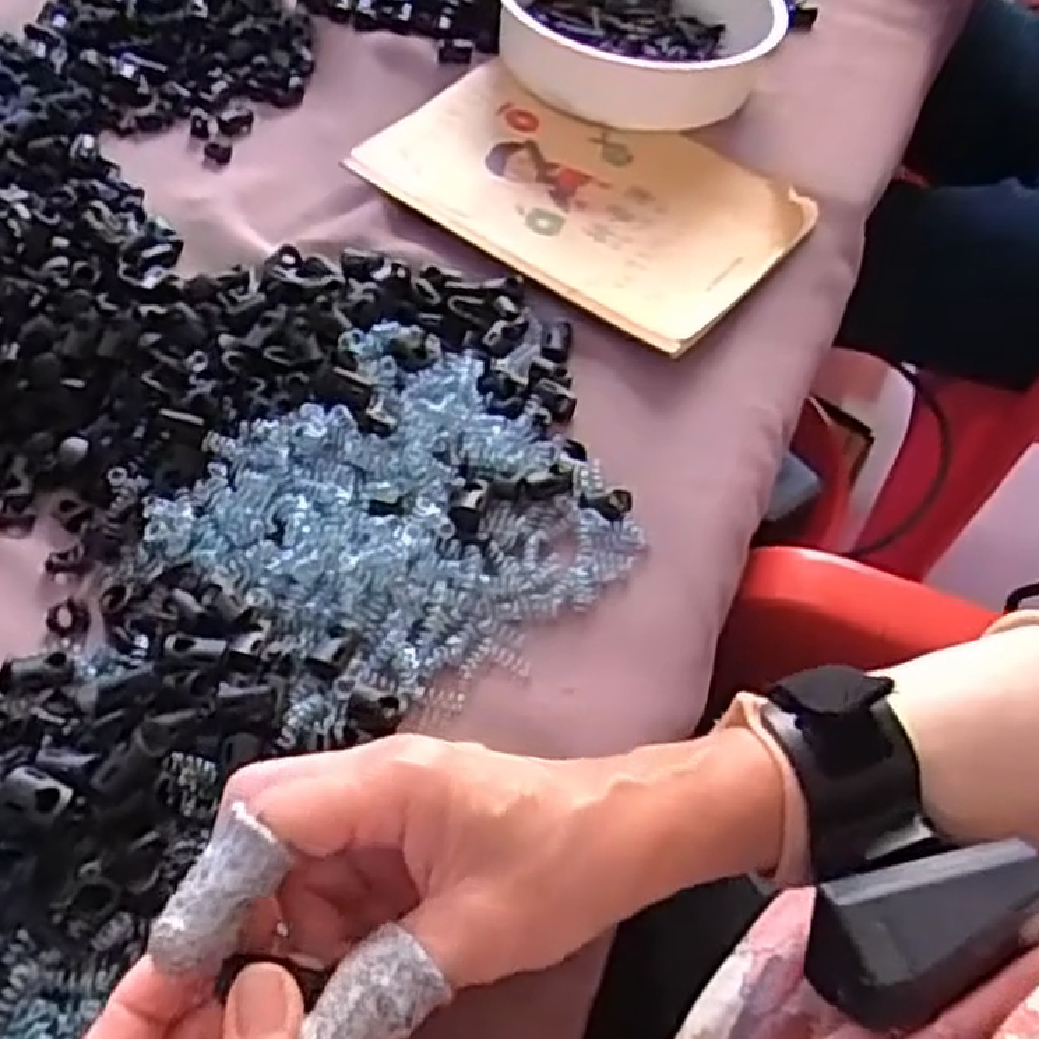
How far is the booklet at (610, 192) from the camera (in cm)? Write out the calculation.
Edges: (411, 112), (758, 284)
Actual size: about 20.2 cm
Size in pixels = sqrt((758 - 411)^2 + (284 - 112)^2) = 387 px
Focal length: about 1050 px
Distance from the camera = focal length * actual size / size in pixels = 1050 * 20.2 / 387 = 54.8 cm
